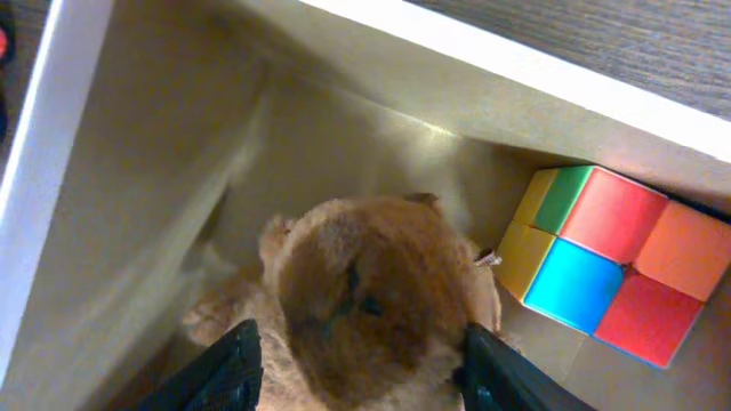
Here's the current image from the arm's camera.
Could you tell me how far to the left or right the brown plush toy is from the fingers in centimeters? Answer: Close to 0.2 centimeters right.
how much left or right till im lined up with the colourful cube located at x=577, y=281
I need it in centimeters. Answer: Close to 6.9 centimeters right.
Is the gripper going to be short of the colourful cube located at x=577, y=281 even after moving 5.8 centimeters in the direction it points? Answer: no
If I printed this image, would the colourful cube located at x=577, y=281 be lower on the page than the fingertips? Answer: No.
